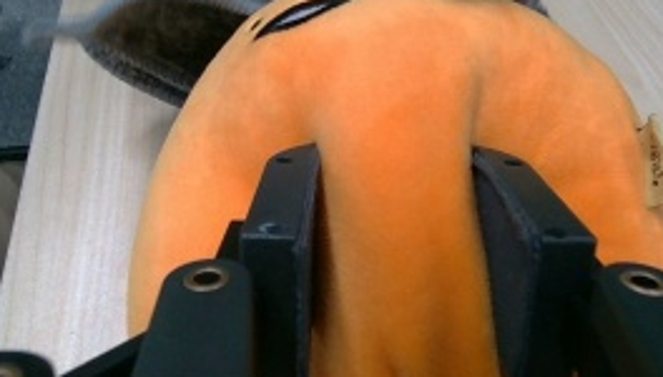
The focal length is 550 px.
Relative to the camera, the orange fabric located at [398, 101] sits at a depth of 3.5 inches.
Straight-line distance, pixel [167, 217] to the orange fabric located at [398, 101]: 1.9 inches.
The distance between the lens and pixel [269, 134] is 4.0 inches.
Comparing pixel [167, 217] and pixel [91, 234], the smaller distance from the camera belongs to pixel [167, 217].
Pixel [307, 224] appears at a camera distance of 3.0 inches.
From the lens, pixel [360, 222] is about 3.4 inches away.
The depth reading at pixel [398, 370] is 3.3 inches.
